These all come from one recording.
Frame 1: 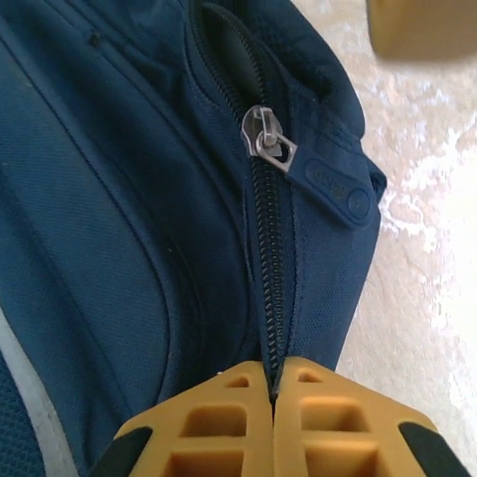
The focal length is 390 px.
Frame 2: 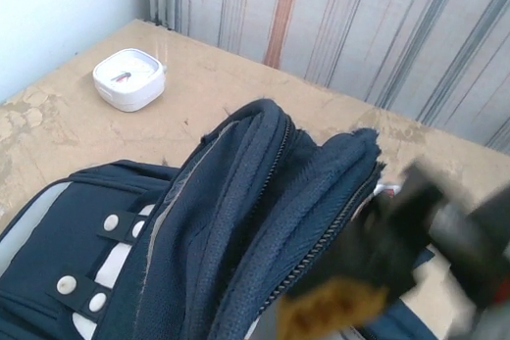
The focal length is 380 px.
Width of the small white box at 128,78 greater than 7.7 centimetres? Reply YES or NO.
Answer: YES
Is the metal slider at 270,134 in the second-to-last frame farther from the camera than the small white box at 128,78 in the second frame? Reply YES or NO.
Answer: NO
